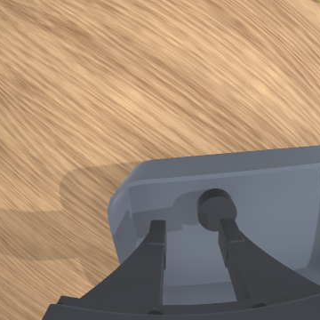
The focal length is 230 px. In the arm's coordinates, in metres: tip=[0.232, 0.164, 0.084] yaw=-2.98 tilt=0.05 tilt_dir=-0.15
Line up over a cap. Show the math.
Cap: pixel (214, 208)
Where the gripper would land: (191, 211)
Gap right in the image ≈ 0.014 m
Gap up in the image ≈ 0.009 m
Image right, in the arm's axes = (cos(yaw), sin(yaw)) = (cos(-2.98), sin(-2.98)) = (-0.987, -0.161)
Image up, in the arm's axes = (-sin(yaw), cos(yaw)) = (0.161, -0.987)
Move = gap right × image right + gap up × image up = 0.014 × (-0.987, -0.161) + 0.009 × (0.161, -0.987) = (-0.012, -0.011) m
Goal = tip + move = (0.232, 0.164) + (-0.012, -0.011) = (0.220, 0.153) m
Distance to move = √((-0.012)² + (-0.011)²) = 0.016 m
Lined up already (within 0.02 m)? 0.016 < 0.02, so yes
